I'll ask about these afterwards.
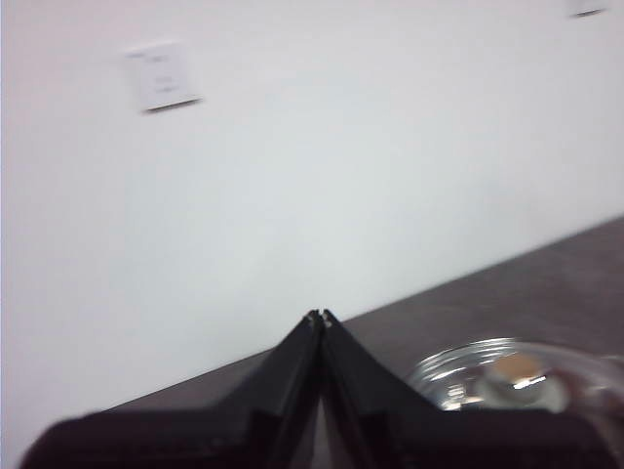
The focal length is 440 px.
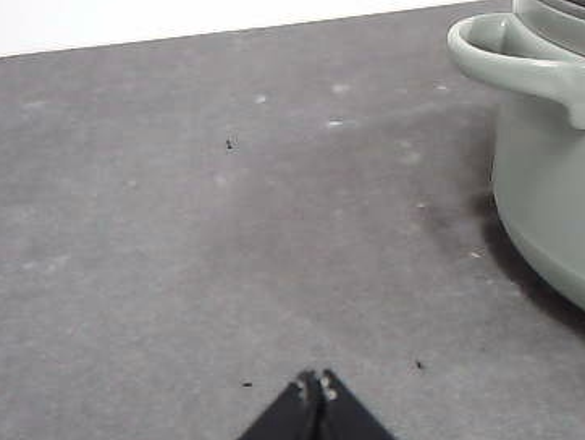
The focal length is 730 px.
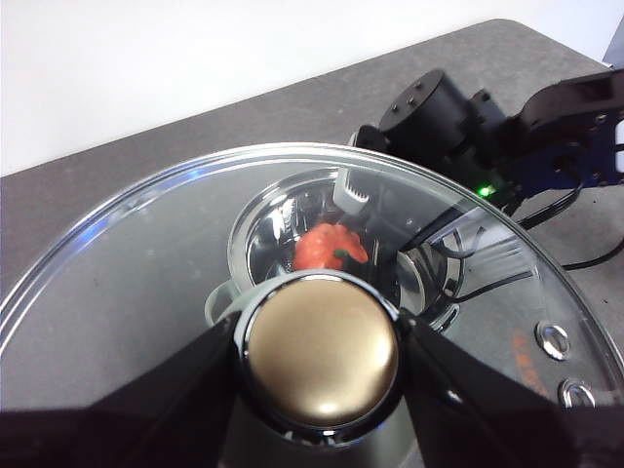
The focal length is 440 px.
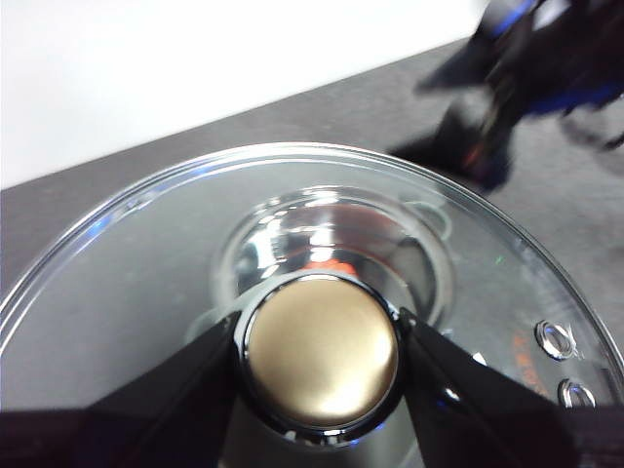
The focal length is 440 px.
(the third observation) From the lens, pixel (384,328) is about 11.2 cm away.
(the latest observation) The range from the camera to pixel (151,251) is 18.4 cm.
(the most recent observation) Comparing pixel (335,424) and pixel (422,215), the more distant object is pixel (422,215).
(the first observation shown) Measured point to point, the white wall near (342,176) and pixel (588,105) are 56.0 cm apart.
